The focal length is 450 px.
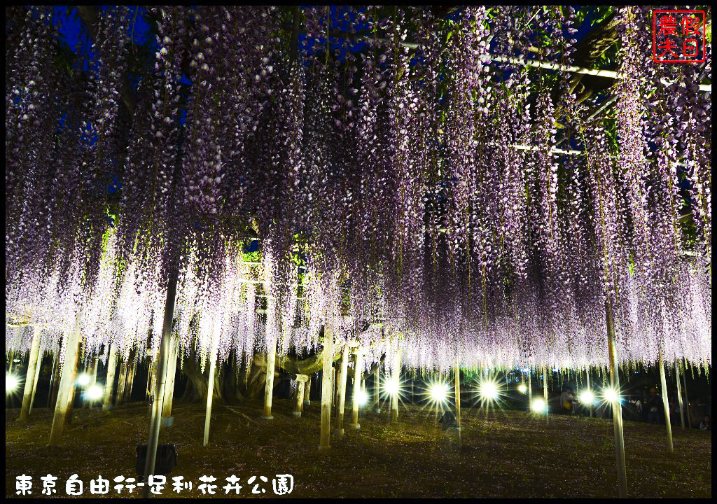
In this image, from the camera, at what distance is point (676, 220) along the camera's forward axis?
496cm

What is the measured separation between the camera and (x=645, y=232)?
5637 millimetres

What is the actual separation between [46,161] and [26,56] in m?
0.96

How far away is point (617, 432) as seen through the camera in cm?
510

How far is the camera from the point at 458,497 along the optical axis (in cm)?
542

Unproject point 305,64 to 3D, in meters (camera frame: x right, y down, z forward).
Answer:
(-0.41, -1.46, 3.49)

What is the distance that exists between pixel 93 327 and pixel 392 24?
29.3 feet

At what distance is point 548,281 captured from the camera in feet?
25.5

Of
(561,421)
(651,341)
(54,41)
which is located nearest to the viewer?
(54,41)

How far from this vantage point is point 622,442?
16.7 feet

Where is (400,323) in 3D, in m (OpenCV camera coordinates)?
(0.95, 1.61, 10.04)

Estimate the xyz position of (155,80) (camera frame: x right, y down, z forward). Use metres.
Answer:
(-1.59, -1.35, 3.50)

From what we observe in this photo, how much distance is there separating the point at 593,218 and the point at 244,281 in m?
6.42

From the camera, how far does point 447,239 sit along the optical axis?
22.8 feet

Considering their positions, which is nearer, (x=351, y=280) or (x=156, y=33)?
(x=156, y=33)

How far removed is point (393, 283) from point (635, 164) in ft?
14.8

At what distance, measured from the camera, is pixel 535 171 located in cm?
514

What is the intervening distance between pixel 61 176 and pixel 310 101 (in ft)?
7.65

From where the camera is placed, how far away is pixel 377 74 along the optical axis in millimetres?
3266

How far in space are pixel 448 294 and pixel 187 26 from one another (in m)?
6.60

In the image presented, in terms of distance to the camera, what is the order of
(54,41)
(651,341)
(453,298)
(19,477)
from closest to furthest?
1. (54,41)
2. (19,477)
3. (453,298)
4. (651,341)

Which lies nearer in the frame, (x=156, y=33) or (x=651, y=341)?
(x=156, y=33)

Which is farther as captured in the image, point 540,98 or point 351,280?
point 351,280
